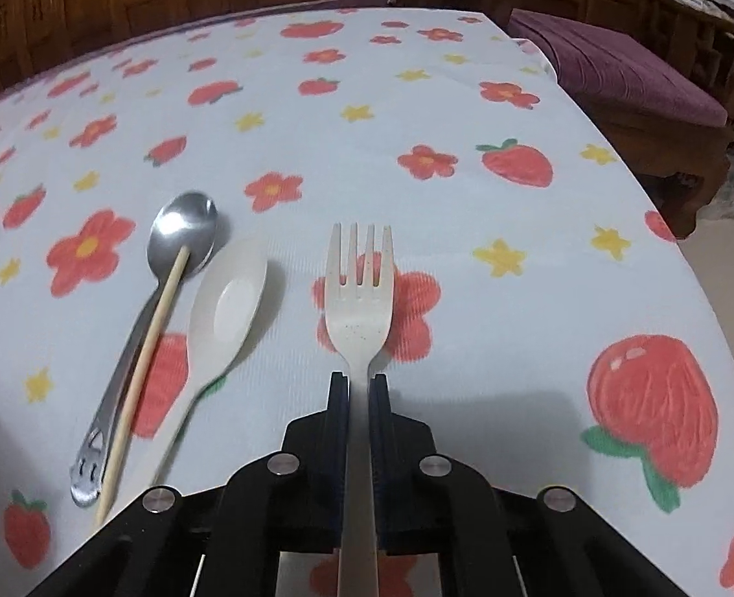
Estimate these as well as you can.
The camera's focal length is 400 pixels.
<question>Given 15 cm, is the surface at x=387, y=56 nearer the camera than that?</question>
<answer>no</answer>
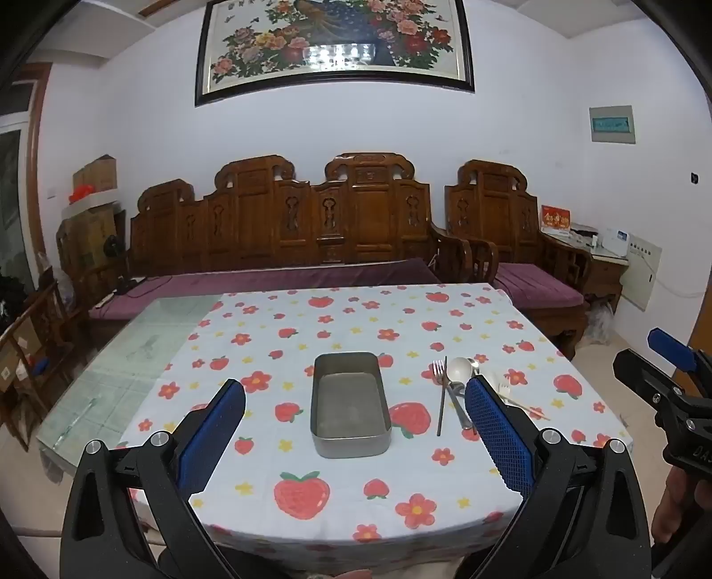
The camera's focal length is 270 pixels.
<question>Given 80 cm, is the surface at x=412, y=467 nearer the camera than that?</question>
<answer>yes</answer>
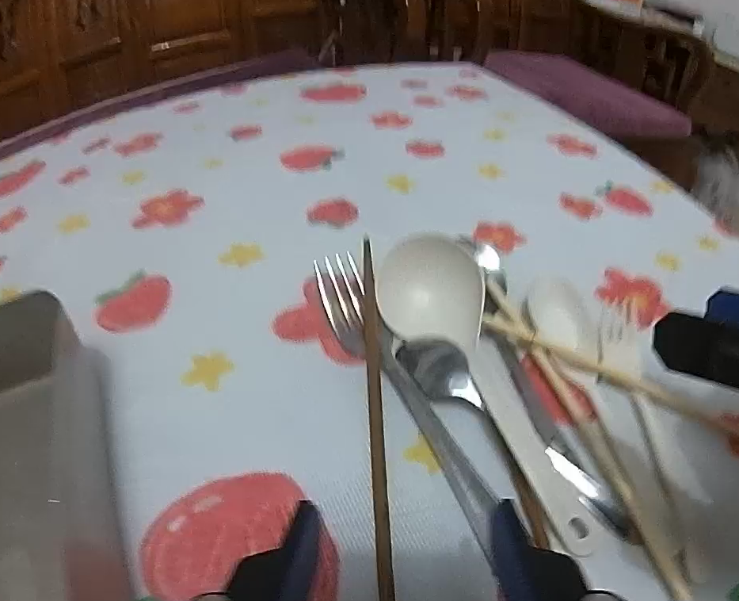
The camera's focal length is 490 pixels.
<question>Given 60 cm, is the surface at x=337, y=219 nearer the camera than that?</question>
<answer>yes</answer>
